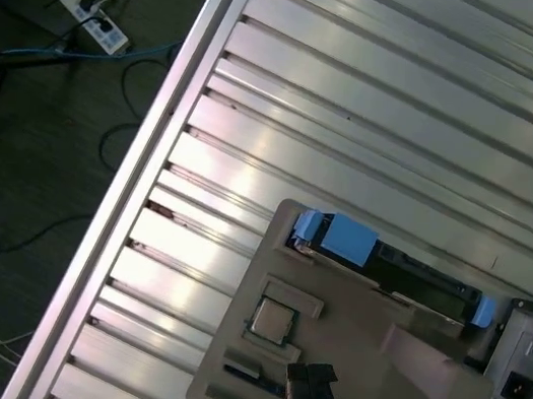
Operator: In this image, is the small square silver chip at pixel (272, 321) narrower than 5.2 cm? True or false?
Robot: True.
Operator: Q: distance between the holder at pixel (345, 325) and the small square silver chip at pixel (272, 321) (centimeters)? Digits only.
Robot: 6.7
